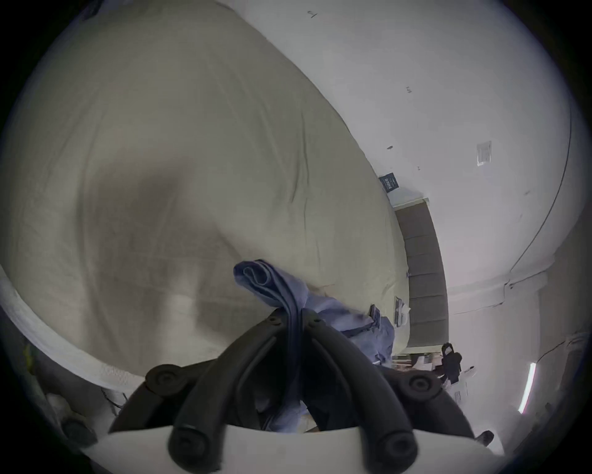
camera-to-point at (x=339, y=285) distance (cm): 37.0
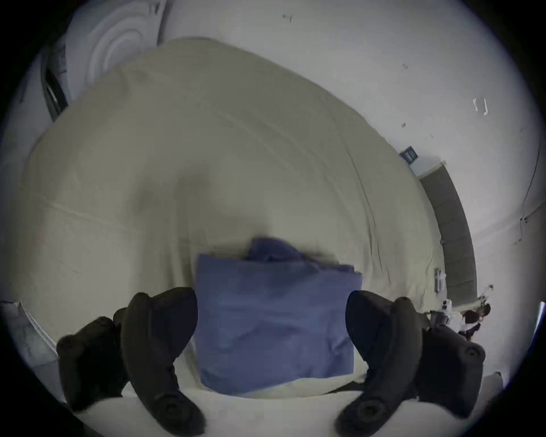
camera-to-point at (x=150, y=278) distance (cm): 13.9
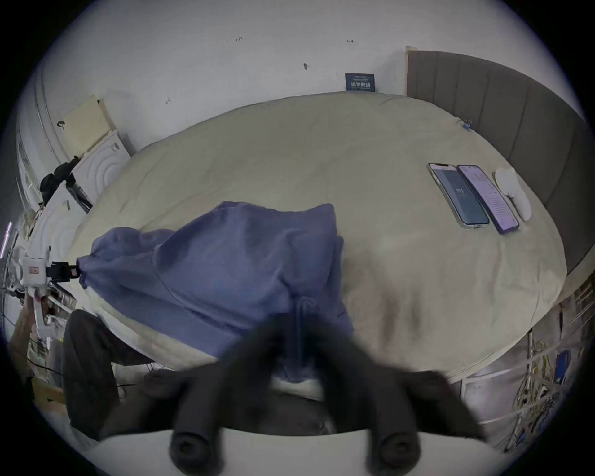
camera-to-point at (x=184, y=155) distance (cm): 46.7
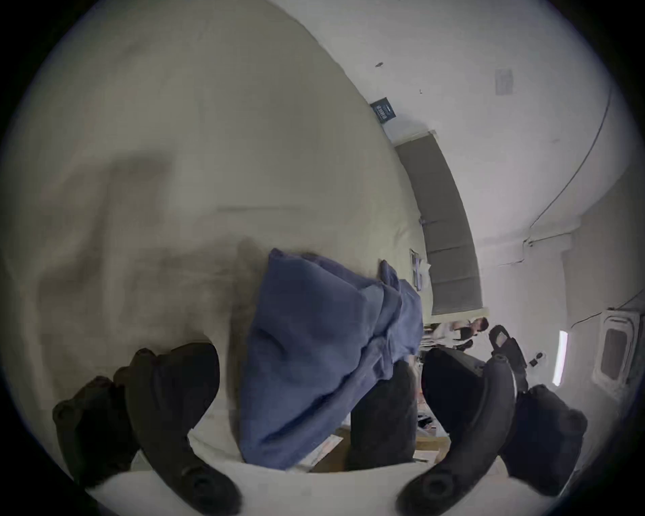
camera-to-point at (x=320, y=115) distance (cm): 23.8
